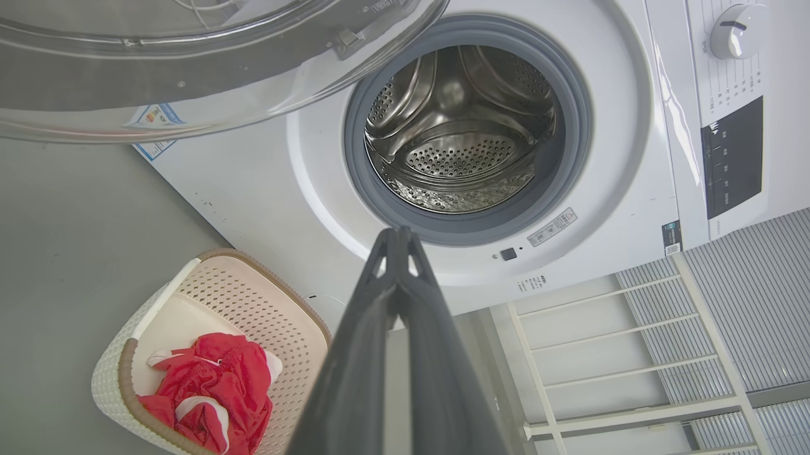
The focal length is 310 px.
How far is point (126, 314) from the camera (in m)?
0.422
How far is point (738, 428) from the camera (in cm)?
126.1
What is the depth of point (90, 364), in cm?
36.9
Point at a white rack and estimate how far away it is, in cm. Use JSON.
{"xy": [729, 403], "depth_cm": 128.5}
